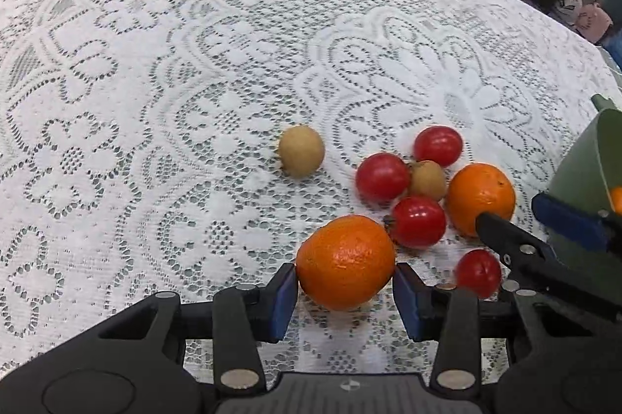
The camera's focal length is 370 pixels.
How wide should I open the fingers to get around the orange at [346, 261] in inches? Just the number.

1.6

I'd like the distance from the camera to the red fruit at [417, 221]. [inches] Just the number.

7.7

How far back from the lens is the red tomato at [439, 143] in inches? Just the number.

9.0

